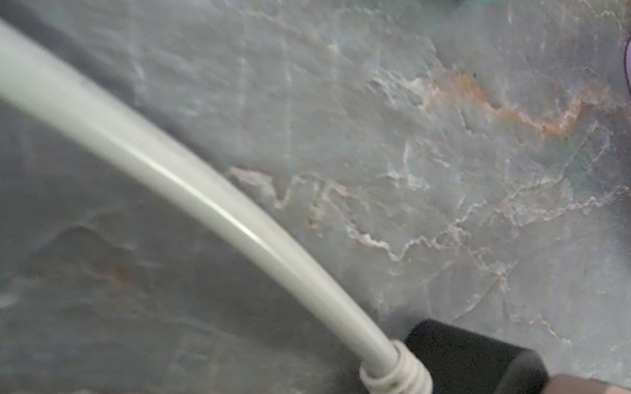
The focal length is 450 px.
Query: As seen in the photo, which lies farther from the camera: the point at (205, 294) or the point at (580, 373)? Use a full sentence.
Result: As for the point at (205, 294) and the point at (580, 373), the farther away is the point at (580, 373).
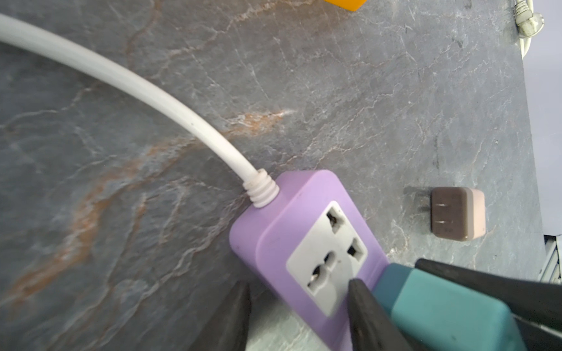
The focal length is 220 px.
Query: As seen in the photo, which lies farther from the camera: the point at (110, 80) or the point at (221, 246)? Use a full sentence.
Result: As for the point at (110, 80) and the point at (221, 246), the farther away is the point at (221, 246).
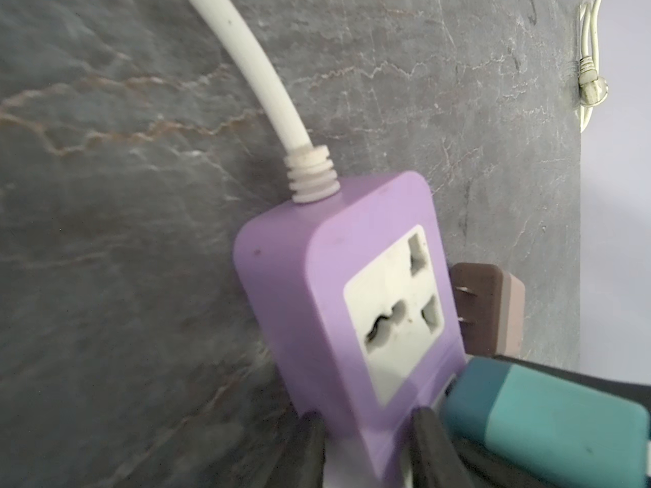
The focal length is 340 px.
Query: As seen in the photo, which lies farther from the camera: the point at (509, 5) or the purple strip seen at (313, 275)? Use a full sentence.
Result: As for the point at (509, 5) and the purple strip seen at (313, 275), the farther away is the point at (509, 5).
